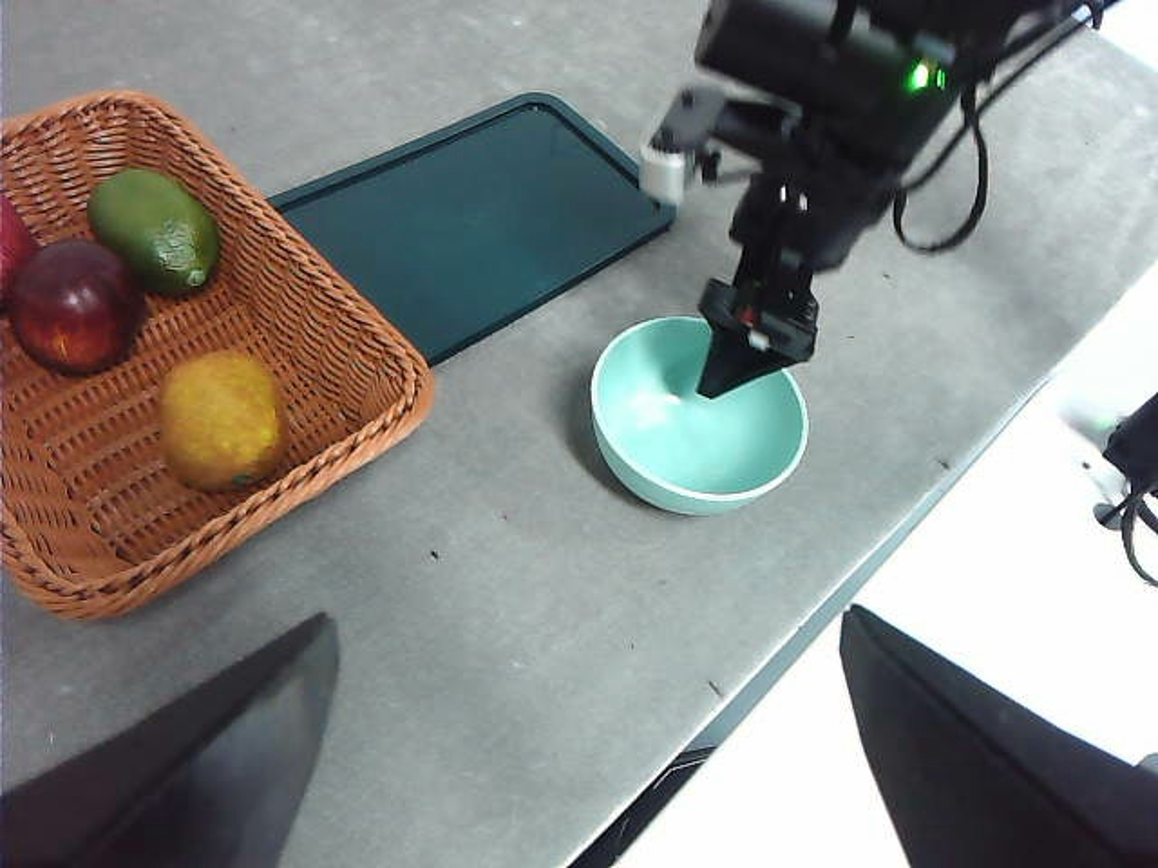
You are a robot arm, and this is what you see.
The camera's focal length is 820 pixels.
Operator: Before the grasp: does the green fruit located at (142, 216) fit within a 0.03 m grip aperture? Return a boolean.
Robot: False
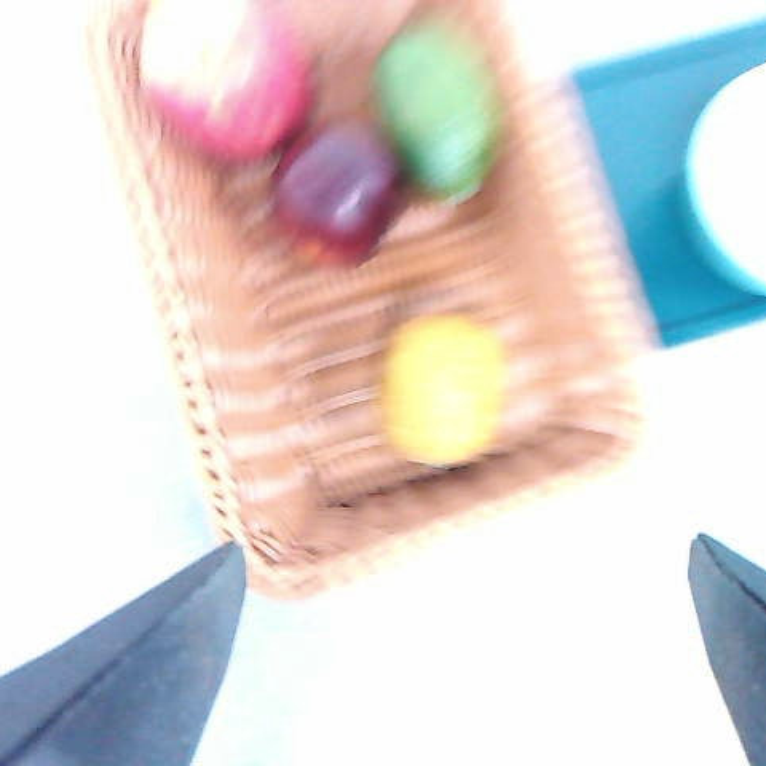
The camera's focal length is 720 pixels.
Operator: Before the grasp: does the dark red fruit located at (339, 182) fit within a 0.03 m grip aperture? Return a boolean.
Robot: False
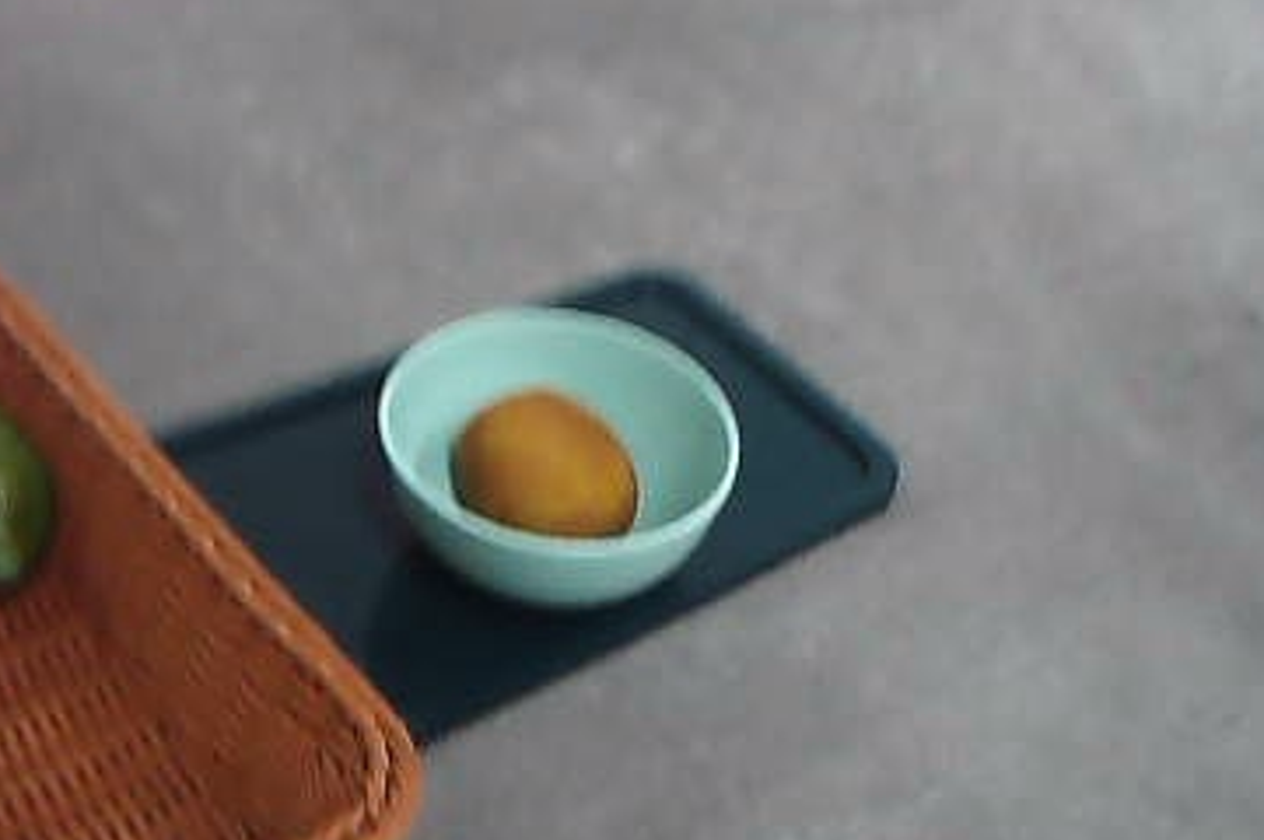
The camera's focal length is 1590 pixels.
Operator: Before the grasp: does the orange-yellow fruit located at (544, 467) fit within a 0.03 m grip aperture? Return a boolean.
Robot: False
